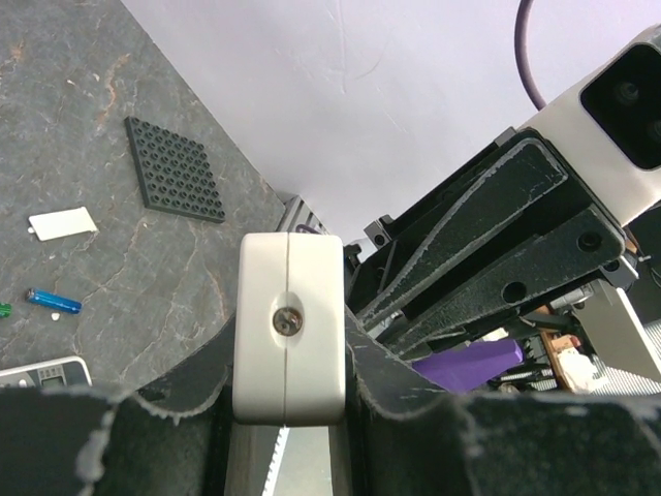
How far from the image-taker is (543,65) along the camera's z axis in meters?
0.689

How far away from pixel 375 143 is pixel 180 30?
37.9cm

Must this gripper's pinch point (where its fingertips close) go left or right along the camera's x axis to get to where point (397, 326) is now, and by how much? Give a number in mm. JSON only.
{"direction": "right", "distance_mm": 38}

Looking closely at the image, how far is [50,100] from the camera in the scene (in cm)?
44.8

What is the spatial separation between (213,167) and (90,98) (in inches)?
7.76

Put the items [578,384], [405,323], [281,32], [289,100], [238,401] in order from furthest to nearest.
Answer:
1. [578,384]
2. [289,100]
3. [281,32]
4. [405,323]
5. [238,401]

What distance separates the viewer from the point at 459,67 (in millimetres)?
704

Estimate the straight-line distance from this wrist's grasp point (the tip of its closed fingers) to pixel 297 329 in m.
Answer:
0.072

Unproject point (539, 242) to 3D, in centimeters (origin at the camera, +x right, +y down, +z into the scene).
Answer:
(8.0, -0.2, 17.6)

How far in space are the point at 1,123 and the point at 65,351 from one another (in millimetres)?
223

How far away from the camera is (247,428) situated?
82 millimetres

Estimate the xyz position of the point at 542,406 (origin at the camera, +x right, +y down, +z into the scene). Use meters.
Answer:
(0.016, 0.012, 0.035)

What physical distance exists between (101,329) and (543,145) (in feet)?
1.215

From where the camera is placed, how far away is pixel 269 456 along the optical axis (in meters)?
0.481

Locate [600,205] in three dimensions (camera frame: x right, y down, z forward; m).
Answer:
(0.106, -0.017, 0.181)

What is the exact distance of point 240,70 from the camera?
2.443ft

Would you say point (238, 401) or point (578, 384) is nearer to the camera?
point (238, 401)

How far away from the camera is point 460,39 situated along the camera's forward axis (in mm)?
683

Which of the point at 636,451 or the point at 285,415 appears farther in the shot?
the point at 285,415

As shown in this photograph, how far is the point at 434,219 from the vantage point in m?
0.209

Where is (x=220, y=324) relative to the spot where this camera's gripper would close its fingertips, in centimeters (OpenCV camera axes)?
(-11.7, 7.1, 36.7)

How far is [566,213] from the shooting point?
18.2 centimetres

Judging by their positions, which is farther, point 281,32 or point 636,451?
point 281,32

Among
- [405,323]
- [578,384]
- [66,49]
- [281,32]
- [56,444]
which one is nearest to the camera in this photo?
[56,444]

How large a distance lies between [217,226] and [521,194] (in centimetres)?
48.0

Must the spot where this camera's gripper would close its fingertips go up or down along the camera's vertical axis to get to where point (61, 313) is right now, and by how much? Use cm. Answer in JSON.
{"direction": "down", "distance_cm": 3.6}
